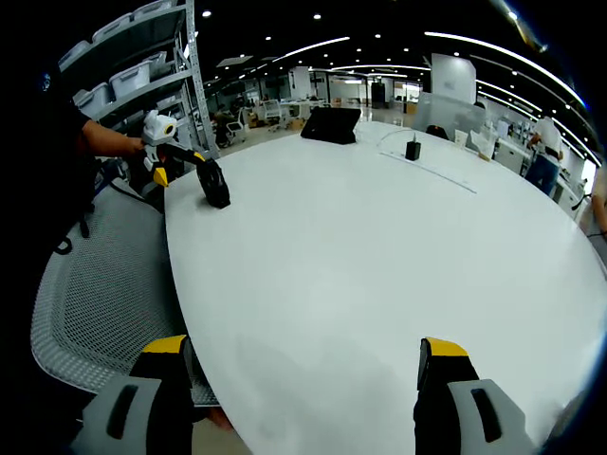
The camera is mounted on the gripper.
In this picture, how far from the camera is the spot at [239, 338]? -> In camera coordinates, the spot at [239, 338] has a depth of 17.5 cm.
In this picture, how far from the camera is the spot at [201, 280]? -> In camera coordinates, the spot at [201, 280] has a depth of 23.4 cm.
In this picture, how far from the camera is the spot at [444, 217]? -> In camera coordinates, the spot at [444, 217] has a depth of 28.2 cm.
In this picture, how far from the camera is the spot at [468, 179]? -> In camera coordinates, the spot at [468, 179] has a depth of 38.3 cm.
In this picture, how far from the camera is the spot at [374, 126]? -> In camera coordinates, the spot at [374, 126] has a depth of 81.1 cm.
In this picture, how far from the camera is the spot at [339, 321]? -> In camera coordinates, the spot at [339, 321] has a depth of 18.3 cm.
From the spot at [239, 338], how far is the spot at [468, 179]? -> The segment joining the spot at [239, 338] and the spot at [468, 179] has a length of 59.4 cm.
